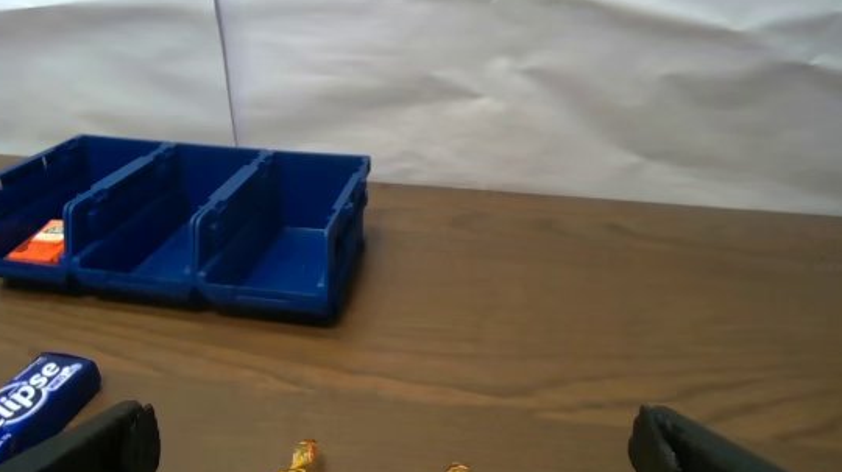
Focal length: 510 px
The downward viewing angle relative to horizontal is 29°.
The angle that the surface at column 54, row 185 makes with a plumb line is 1°.
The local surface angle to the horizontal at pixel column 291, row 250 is 1°.
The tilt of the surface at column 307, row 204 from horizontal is 86°.
